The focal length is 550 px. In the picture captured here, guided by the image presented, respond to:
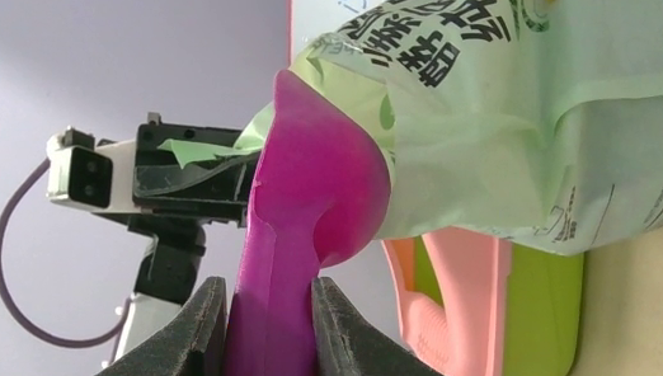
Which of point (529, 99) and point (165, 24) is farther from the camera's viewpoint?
point (165, 24)

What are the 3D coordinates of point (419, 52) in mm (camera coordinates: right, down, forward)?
(34, -54, 229)

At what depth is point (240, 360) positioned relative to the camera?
0.369ft

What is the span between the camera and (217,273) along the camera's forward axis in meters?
1.00

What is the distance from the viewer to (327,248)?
16.7cm

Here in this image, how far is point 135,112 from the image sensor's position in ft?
3.24

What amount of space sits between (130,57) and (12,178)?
0.31 meters

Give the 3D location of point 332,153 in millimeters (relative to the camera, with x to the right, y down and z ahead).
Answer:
(0, -11, 182)

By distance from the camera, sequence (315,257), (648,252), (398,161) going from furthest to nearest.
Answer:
(648,252) > (398,161) > (315,257)

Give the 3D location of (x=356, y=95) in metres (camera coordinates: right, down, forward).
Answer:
(0.009, -0.036, 0.222)

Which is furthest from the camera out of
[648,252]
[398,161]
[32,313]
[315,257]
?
[32,313]

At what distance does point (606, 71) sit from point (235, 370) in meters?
0.18

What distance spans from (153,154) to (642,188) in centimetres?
30.7

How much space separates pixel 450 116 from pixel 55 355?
39.33 inches

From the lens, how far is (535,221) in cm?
23.7

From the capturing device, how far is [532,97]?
0.23 m

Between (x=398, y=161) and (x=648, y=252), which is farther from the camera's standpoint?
(x=648, y=252)

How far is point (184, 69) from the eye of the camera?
997 millimetres

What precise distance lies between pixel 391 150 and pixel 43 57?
96.4cm

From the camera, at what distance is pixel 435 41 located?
232 millimetres

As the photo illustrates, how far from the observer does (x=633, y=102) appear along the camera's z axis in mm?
217

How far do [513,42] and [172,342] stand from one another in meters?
0.20

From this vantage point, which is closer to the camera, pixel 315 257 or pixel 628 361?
pixel 315 257
